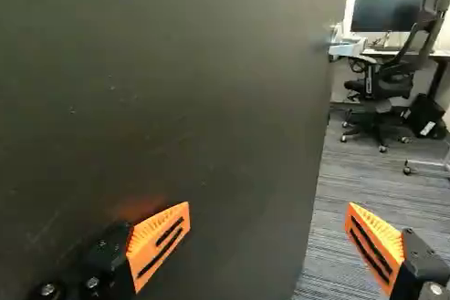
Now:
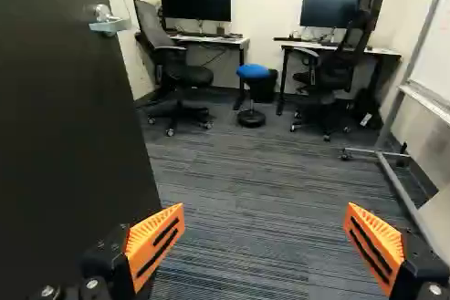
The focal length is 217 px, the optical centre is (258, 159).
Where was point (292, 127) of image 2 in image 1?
[343, 137]
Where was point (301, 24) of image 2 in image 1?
[352, 30]
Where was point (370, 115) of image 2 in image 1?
[432, 124]
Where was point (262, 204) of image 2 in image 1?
[319, 220]
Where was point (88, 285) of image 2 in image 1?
on the gripper
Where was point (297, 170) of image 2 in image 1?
[353, 183]
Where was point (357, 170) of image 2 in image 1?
[425, 185]
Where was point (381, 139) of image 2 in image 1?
out of view
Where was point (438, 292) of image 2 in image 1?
on the gripper
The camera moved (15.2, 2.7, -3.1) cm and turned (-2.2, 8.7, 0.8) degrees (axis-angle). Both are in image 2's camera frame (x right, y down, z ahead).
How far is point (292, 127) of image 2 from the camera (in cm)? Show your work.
In image 1: (343, 137)
Lens distortion: small
Corrected for the turn = (343, 137) rotated by (2.2, -8.7, -0.8) degrees = (307, 129)
Shift in x = 307 − 292 = 15 px
Pixels from centre = 307 − 258 = 49 px
Depth = (focal length × move right − pixels from centre × move ahead) / shift = (217 × 15.2 − 49 × (-3.1)) / 15 = (3298.4 − (-151.9)) / 15 = 3450.3 / 15 = 230.0 cm
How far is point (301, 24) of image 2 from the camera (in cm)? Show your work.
In image 1: (352, 30)
Lens distortion: small
Corrected for the turn = (352, 30) rotated by (2.2, -8.7, -0.8) degrees = (315, 24)
Shift in x = 315 − 301 = 14 px
Pixels from centre = 315 − 258 = 57 px
Depth = (focal length × move right − pixels from centre × move ahead) / shift = (217 × 15.2 − 57 × (-3.1)) / 14 = (3298.4 − (-176.7)) / 14 = 3475.1 / 14 = 248.2 cm
